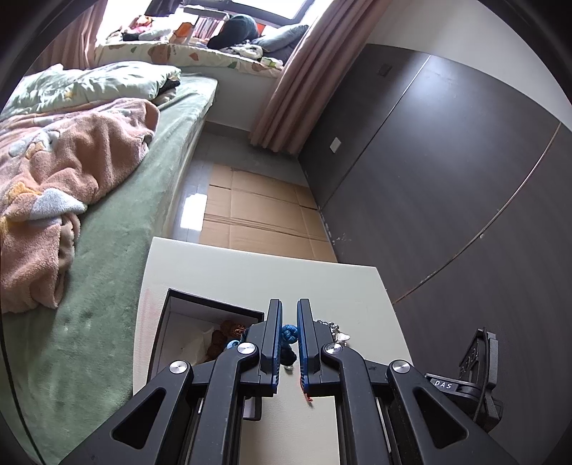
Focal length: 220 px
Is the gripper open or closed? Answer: Slightly open
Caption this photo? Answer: A robot gripper reaches over a pale table beside a bed in a bedroom.
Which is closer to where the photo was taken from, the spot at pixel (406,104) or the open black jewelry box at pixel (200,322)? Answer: the open black jewelry box at pixel (200,322)
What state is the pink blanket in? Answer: The pink blanket is lying crumpled on the bed.
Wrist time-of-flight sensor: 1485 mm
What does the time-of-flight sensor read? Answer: 1485 mm
